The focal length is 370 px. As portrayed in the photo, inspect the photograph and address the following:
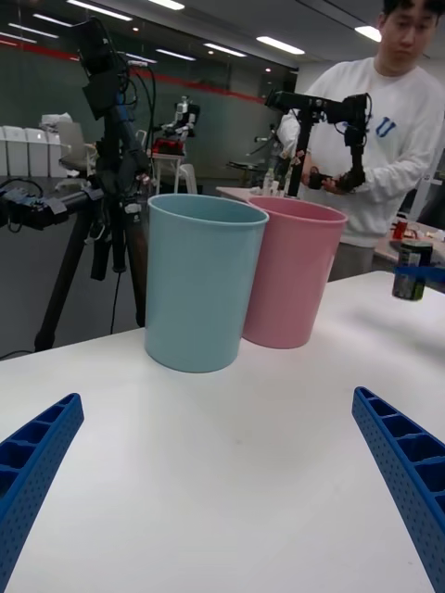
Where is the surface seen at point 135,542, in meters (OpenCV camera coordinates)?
(-0.067, 0.192, 0.283)

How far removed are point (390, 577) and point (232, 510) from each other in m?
0.136

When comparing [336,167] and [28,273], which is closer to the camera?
[336,167]

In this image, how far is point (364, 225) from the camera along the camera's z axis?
1.231 m

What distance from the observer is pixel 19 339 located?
1.674 meters

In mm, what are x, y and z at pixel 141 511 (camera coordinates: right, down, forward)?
(-67, 181, 306)

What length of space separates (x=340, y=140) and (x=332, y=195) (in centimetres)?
17.0

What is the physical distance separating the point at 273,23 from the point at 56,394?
520.7cm

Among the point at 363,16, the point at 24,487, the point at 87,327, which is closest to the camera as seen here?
the point at 24,487

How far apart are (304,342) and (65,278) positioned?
1.615ft

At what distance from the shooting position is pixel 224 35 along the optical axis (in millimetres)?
4621

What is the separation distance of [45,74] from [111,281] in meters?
3.195

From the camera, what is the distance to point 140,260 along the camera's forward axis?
0.666 metres

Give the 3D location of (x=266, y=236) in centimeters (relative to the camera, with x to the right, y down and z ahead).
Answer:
(6.3, -8.6, 50.6)

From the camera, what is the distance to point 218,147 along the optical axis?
5.325 meters

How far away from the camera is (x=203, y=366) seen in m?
0.489

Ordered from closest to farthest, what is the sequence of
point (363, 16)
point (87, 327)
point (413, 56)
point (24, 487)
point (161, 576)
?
point (24, 487)
point (161, 576)
point (413, 56)
point (87, 327)
point (363, 16)

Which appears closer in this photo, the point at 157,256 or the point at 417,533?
the point at 417,533

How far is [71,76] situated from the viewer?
4222 millimetres

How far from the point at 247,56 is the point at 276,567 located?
589.1 cm

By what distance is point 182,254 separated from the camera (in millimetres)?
412

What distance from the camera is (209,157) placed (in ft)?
17.364

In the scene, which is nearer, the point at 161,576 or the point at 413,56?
the point at 161,576
